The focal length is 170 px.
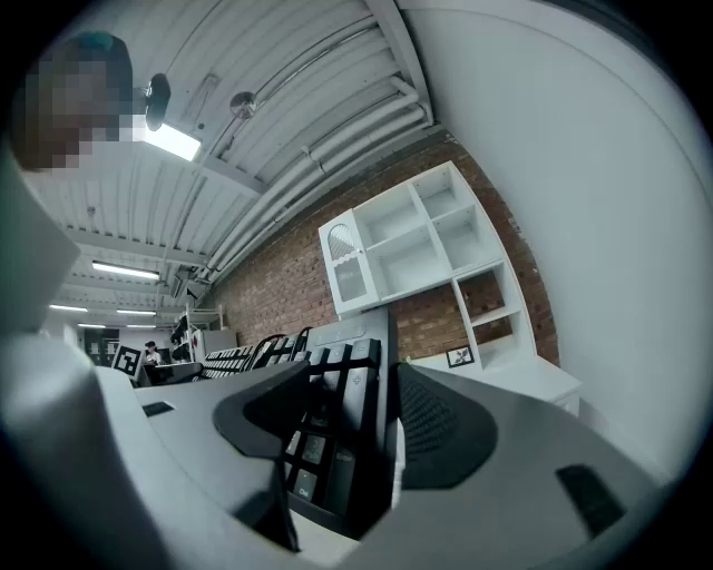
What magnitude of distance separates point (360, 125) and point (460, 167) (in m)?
0.838

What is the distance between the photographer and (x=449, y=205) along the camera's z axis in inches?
40.20

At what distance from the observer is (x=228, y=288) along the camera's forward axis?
2566 millimetres

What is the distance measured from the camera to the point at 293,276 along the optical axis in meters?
1.741

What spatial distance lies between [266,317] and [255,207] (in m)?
1.280

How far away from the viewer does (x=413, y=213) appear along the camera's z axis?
112.4cm

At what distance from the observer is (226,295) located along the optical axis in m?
2.590

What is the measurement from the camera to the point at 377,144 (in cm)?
122.4

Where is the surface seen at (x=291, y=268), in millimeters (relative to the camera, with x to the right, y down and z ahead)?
(-718, -134, 1775)

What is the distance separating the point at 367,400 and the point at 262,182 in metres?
2.256

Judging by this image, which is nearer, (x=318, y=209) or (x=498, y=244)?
(x=498, y=244)

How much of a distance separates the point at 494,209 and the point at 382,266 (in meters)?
0.900

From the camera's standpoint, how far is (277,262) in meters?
1.907

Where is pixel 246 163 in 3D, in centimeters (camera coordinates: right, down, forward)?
(-113.9, -122.5, 134.7)

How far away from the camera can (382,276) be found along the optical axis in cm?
114.0

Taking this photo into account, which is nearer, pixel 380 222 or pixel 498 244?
pixel 498 244

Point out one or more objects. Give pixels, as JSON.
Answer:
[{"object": "desk", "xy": [524, 379]}]

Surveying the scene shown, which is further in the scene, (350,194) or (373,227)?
(350,194)
